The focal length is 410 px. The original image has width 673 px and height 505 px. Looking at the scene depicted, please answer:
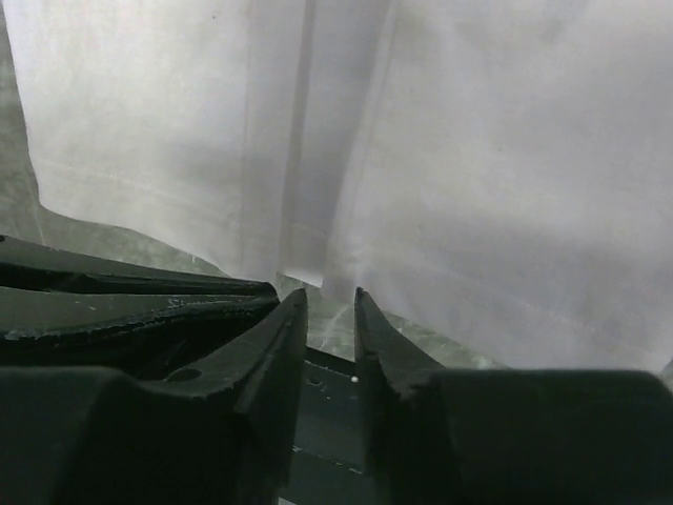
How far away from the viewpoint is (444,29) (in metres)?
0.117

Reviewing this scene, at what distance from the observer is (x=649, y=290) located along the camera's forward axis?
12.9 centimetres

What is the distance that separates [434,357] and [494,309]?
35 millimetres

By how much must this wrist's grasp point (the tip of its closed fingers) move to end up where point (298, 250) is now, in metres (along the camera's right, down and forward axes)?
(-0.014, -0.018, 0.022)

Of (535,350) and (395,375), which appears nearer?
(395,375)

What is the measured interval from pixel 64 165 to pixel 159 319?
145 mm

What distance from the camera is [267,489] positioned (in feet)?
0.285

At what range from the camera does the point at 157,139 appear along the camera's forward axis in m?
0.171

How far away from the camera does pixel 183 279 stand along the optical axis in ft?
0.378

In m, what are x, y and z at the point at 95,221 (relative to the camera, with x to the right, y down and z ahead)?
(-0.126, -0.015, 0.207)

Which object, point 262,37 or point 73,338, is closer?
point 73,338

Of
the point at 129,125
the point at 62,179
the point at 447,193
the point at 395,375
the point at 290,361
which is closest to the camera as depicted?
the point at 395,375

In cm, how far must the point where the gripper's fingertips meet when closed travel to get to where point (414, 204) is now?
4.6

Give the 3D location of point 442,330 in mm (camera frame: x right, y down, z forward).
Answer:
(38, 32, 163)

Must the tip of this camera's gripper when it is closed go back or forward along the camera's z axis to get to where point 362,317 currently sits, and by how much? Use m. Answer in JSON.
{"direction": "back", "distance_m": 0.031}

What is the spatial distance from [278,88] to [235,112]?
0.021 m

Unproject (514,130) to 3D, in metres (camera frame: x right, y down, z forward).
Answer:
(0.051, -0.036, 0.123)

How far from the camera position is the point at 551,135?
4.72 inches

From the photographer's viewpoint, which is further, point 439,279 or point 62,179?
point 62,179

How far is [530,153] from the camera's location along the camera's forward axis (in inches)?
4.88

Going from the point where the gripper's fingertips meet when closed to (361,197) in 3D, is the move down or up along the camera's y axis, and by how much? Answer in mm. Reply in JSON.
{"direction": "up", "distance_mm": 38}

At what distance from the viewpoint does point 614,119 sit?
4.44 inches

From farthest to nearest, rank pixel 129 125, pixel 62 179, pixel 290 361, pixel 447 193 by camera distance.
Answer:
pixel 62 179
pixel 129 125
pixel 447 193
pixel 290 361

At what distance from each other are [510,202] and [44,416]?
0.129 metres

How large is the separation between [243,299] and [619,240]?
116 mm

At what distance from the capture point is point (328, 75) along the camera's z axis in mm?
135

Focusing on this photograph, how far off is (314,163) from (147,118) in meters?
0.075
